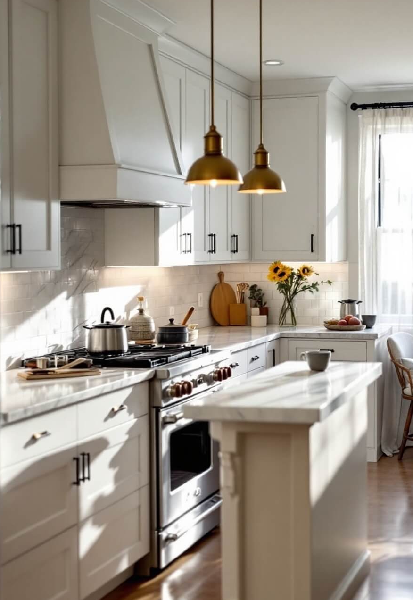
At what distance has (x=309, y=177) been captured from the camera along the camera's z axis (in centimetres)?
643

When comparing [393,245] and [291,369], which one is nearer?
[291,369]

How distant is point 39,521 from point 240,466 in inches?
29.6

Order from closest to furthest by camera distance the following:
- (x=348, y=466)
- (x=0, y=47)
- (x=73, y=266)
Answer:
(x=0, y=47) < (x=348, y=466) < (x=73, y=266)

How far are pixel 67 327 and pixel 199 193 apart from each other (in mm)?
1544

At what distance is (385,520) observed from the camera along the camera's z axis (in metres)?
4.84

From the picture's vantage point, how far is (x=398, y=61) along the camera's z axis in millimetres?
5851

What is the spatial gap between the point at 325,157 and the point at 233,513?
12.5ft

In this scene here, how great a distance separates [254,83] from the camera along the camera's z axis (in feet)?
21.3

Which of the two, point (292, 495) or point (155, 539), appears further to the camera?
point (155, 539)

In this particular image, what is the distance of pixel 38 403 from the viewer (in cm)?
307

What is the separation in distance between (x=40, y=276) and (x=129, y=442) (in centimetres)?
99

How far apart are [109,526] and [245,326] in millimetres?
3269

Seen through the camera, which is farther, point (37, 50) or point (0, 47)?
point (37, 50)

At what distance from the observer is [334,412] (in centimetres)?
353

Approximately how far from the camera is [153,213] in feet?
15.8

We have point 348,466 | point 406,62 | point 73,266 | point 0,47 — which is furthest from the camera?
point 406,62

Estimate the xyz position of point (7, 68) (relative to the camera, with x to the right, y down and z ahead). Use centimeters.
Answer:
(-82, -95, 354)

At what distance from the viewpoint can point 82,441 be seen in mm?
3403

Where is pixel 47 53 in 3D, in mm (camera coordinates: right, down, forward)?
(-711, -1104, 3867)

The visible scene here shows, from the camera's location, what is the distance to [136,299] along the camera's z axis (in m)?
5.36

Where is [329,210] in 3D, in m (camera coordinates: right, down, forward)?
(0.93, -0.68, 6.51)

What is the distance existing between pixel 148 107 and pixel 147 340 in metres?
1.36
